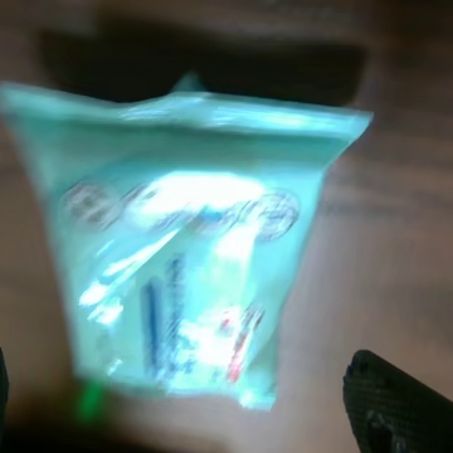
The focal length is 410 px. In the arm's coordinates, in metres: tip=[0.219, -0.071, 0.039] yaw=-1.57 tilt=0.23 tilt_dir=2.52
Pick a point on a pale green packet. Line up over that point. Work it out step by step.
Pale green packet: at (175, 176)
Where the gripper would land: (189, 293)
Gap right in the image ≈ -0.004 m
Gap up in the image ≈ 0.034 m
Image right, in the arm's axes = (cos(yaw), sin(yaw)) = (cos(-1.57), sin(-1.57)) = (0.001, -1.000)
Image up, in the arm's axes = (-sin(yaw), cos(yaw)) = (1.000, 0.001)
Move = gap right × image right + gap up × image up = -0.004 × (0.001, -1.000) + 0.034 × (1.000, 0.001) = (0.034, 0.004) m
Target = tip + move = (0.219, -0.071) + (0.034, 0.004) = (0.253, -0.067) m
Distance to move = √(0.034² + 0.004²) = 0.034 m
Lined up already (within 0.02 m)? 0.034 ≥ 0.02, so no
